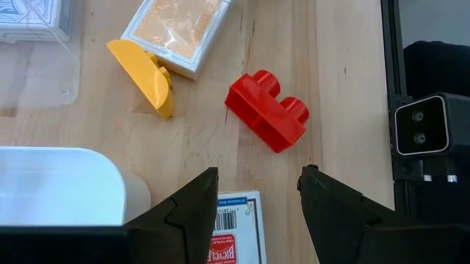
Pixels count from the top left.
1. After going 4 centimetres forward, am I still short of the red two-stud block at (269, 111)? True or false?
True
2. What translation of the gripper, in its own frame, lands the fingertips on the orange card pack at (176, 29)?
In the end effector's own frame, reaching the orange card pack at (176, 29) takes a move of 6 centimetres to the left, 7 centimetres up and 12 centimetres forward.
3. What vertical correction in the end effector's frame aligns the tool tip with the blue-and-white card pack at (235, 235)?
The gripper's vertical error to the blue-and-white card pack at (235, 235), expressed in its own frame, is 7 centimetres down.
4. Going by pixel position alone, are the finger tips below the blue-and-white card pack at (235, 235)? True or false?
False.
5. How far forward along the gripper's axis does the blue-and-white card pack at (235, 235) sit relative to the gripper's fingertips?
Approx. 4 centimetres.
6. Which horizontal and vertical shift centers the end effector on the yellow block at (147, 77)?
Approximately 8 centimetres to the left and 4 centimetres up.
